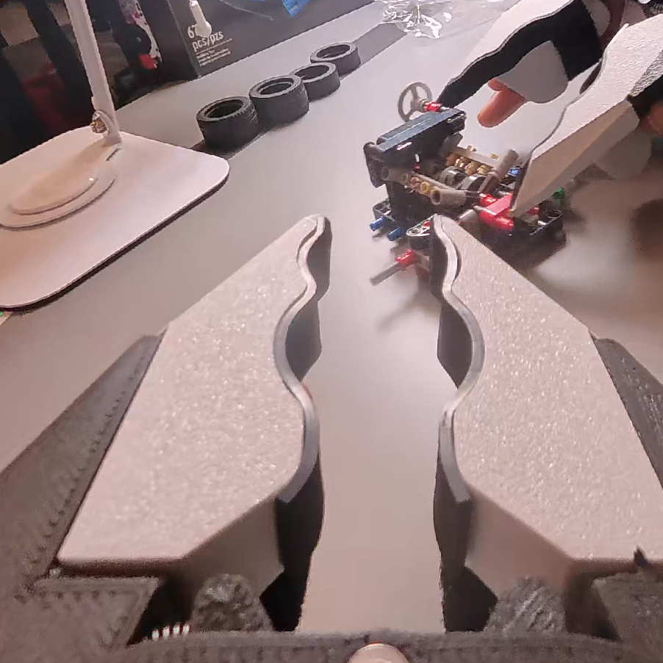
Prompt: Give me the range from the camera to the spot at (509, 92). Answer in a sentence.
Response: The spot at (509, 92) is at a depth of 0.317 metres.

Prompt: What depth does the camera see the assembly at (441, 177) at? Answer in a sentence.
Response: The depth at the assembly at (441, 177) is 0.284 metres.

Prompt: Tell me which of the spot at (78, 68) and the spot at (591, 4) is more distant from the lens. Answer in a sentence.
Response: Comparing how far the spot at (78, 68) and the spot at (591, 4) are from the camera, the farther is the spot at (78, 68).

Prompt: Where along the depth axis is the spot at (567, 606), counting from the camera? Answer in a sentence.
Response: From where the picture was taken, the spot at (567, 606) is about 0.065 metres away.

Prompt: What distance separates the spot at (278, 431) from the camera? Answer in a sentence.
Response: From the lens, the spot at (278, 431) is about 0.081 metres away.

